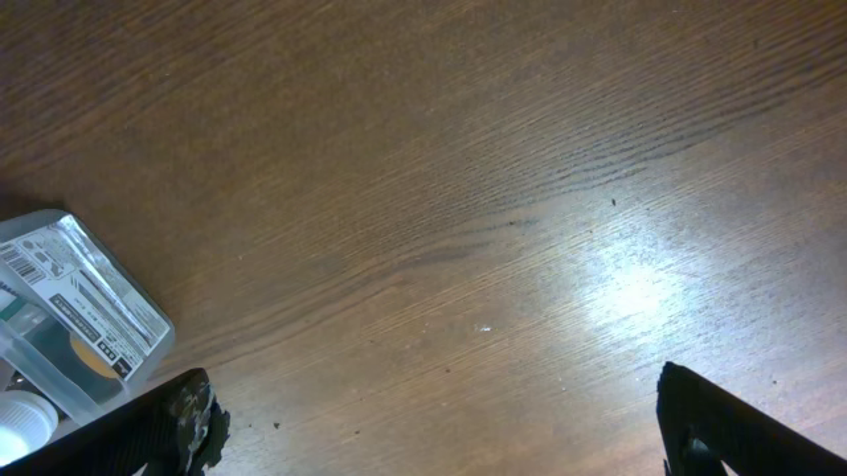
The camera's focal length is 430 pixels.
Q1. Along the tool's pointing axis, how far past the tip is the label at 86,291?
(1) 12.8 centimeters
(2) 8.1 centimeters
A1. 1

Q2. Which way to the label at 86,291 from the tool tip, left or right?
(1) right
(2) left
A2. 2

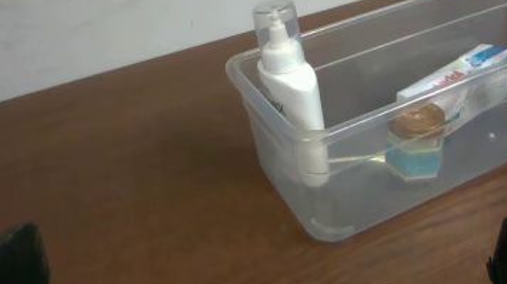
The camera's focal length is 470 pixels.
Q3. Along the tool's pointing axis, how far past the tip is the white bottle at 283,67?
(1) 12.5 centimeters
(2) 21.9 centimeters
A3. 2

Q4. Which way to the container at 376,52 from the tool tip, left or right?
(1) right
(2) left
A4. 1

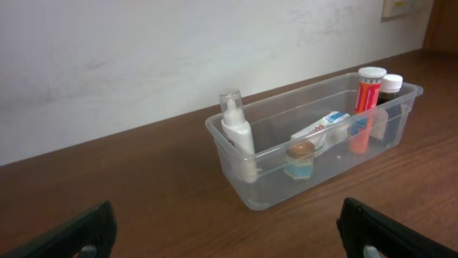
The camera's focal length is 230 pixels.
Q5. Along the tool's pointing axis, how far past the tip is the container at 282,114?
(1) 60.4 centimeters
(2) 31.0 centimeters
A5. 2

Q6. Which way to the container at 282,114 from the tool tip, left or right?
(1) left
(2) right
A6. 2

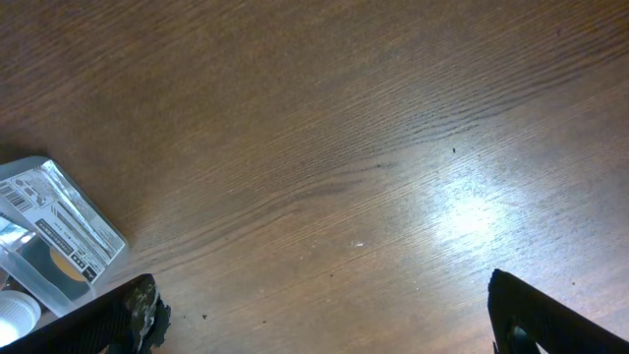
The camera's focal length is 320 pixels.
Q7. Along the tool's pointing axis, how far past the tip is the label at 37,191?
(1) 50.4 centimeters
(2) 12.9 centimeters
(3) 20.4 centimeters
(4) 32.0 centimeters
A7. 2

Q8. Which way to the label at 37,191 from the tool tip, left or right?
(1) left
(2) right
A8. 1

